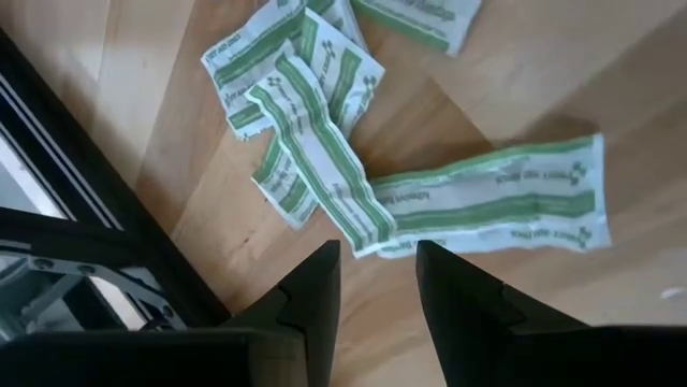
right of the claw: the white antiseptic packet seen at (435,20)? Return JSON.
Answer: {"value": true}
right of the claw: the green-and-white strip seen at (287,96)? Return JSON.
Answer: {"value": false}
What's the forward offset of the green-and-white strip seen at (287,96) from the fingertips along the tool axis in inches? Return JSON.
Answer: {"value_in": 2.1}
